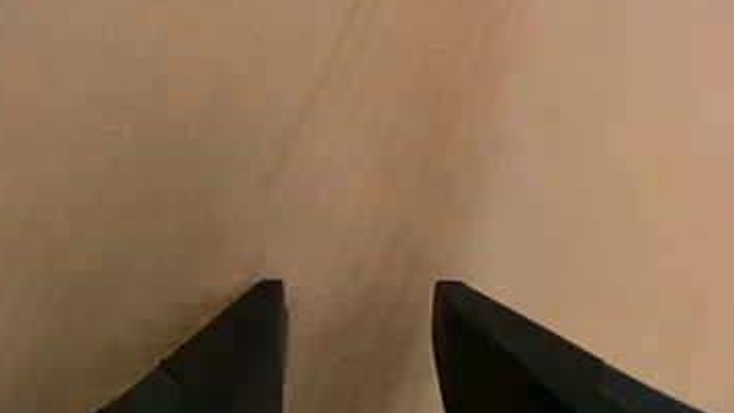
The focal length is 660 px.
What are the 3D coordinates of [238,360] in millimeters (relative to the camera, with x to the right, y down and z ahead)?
(-15, 18, 74)

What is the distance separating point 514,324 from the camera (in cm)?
9.0

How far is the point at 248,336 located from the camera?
0.082m

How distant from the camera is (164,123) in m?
0.105

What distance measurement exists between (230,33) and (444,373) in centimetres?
6.5

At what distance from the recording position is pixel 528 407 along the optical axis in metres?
0.075

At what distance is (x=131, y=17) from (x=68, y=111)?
0.018 meters

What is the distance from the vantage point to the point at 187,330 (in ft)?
0.343

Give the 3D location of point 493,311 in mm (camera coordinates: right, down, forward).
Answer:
(17, 15, 95)

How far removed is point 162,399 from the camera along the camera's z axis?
2.53 inches

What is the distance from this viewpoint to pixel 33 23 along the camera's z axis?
0.092m

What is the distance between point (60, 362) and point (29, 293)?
11 mm

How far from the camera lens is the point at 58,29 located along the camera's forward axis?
95 millimetres

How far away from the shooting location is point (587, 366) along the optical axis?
0.077m

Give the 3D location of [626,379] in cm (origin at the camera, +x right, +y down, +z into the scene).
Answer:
(2.8, 1.9, 7.4)
